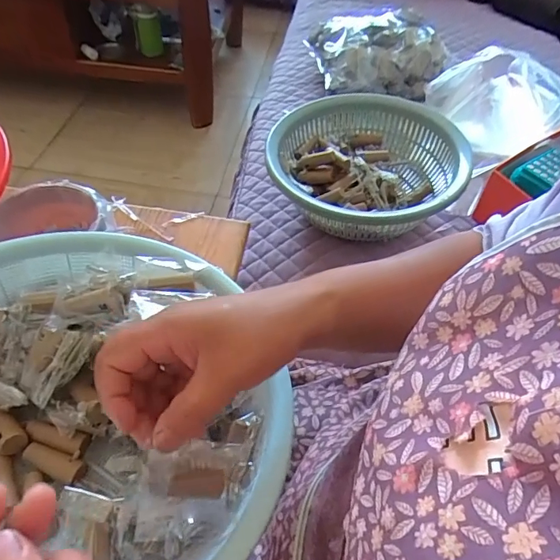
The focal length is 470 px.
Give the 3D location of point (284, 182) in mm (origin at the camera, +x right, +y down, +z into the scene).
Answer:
(6, -131, 634)

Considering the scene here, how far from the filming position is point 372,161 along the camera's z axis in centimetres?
70.3

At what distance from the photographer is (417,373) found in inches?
9.62

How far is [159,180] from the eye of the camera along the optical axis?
1485mm

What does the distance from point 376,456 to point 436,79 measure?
800 mm

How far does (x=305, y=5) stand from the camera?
1.290 metres

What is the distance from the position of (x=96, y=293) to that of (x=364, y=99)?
1.783ft

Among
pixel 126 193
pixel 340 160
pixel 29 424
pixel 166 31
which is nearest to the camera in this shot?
pixel 29 424

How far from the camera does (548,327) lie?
20.2cm

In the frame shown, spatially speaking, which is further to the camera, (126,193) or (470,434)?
(126,193)

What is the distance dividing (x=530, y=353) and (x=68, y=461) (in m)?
0.355

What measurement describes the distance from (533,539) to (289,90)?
97.8cm

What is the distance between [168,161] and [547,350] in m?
1.491

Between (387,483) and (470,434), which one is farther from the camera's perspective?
(387,483)

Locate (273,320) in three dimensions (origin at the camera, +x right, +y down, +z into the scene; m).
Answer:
(-0.004, 0.024, 0.281)

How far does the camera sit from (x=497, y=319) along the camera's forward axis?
223mm

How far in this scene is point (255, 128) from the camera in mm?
981

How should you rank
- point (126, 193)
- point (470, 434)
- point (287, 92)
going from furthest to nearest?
point (126, 193) > point (287, 92) > point (470, 434)

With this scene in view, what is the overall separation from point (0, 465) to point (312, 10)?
4.207 feet

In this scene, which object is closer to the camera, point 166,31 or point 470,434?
point 470,434

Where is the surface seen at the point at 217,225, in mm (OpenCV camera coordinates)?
(-81, -71, 607)

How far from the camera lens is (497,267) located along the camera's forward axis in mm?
228

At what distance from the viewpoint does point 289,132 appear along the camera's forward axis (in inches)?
28.79
